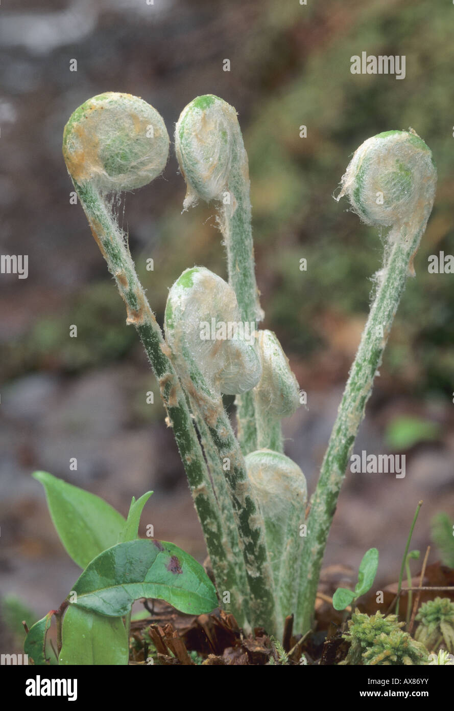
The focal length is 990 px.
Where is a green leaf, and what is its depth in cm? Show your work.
Location: (144, 579)
Opposite edges: (78, 579), (211, 581)
Size in pixels = sqrt((211 - 78)**2 + (581 - 579)**2) = 133 px
True size ~ 3.5 cm
Depth = focal length * true size / size in pixels = 990 * 3.5 / 133 = 26.1 cm
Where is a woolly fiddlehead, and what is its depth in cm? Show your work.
Location: (98, 174)
Opposite edges: (98, 96), (240, 618)
Size in pixels = sqrt((240 - 98)**2 + (618 - 96)**2) = 541 px
True size ~ 14.6 cm
Depth = focal length * true size / size in pixels = 990 * 14.6 / 541 = 26.7 cm
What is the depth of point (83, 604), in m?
0.263
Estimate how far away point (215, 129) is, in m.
0.264
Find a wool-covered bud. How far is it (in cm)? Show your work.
Location: (280, 516)
Opposite edges: (270, 449), (293, 612)
Size in pixels = sqrt((293 - 270)**2 + (612 - 449)**2) = 165 px
True size ~ 4.8 cm
Depth = focal length * true size / size in pixels = 990 * 4.8 / 165 = 28.8 cm
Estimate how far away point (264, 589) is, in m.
0.286
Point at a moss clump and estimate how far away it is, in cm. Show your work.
Location: (381, 642)
Opposite edges: (345, 632), (428, 656)
Size in pixels = sqrt((428 - 345)**2 + (656 - 632)**2) = 86 px
True size ~ 2.4 cm
Depth = focal length * true size / size in pixels = 990 * 2.4 / 86 = 27.6 cm
